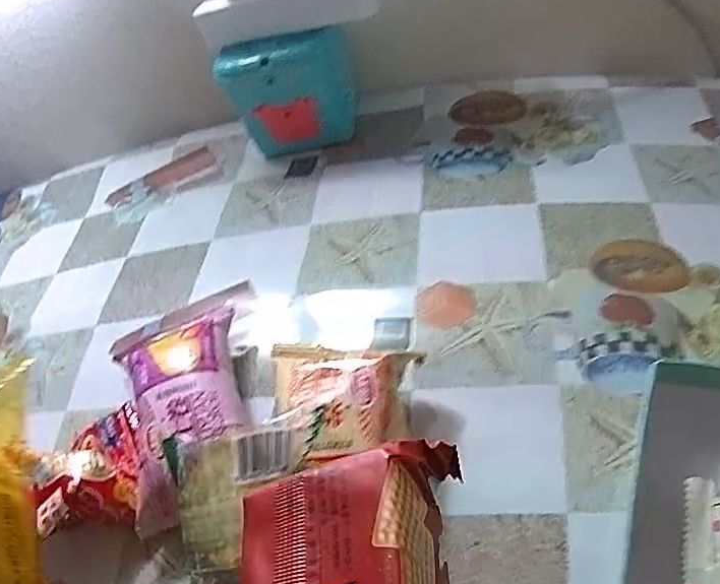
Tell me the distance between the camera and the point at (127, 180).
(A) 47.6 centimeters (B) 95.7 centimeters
(A)
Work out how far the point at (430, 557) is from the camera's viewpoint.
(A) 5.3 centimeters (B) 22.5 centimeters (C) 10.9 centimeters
(C)
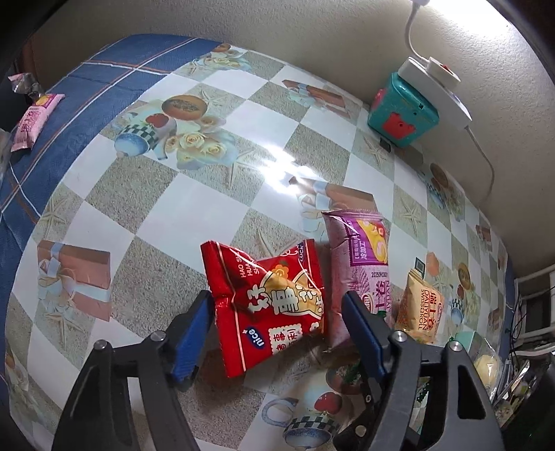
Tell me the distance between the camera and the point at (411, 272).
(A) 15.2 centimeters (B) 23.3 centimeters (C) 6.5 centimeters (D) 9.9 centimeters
(A)
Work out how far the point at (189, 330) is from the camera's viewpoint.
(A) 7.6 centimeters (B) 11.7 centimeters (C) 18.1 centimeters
(A)
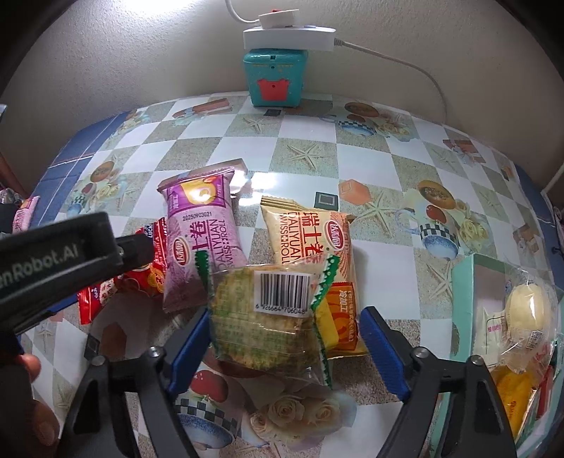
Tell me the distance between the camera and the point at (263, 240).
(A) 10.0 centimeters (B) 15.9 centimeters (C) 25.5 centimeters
(B)
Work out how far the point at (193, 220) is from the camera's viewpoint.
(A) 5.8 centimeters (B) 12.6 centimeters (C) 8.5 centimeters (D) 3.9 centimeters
(B)
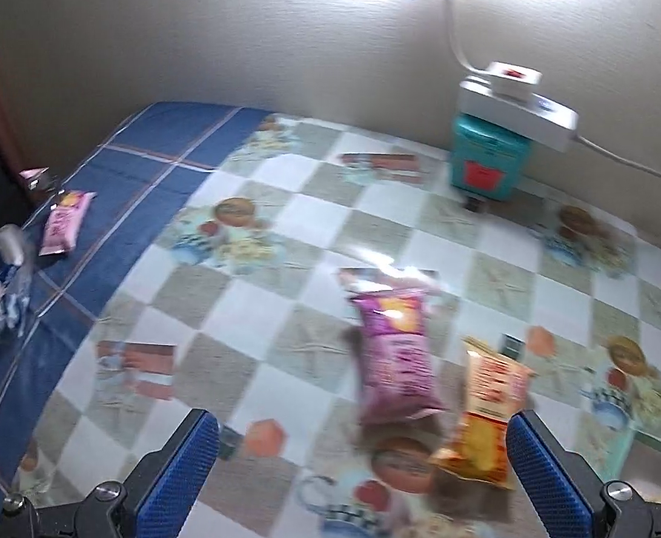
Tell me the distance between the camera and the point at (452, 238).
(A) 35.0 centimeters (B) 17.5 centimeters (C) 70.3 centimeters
(A)
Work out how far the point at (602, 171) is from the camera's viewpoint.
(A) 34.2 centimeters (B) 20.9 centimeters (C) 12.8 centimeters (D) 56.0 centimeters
(A)
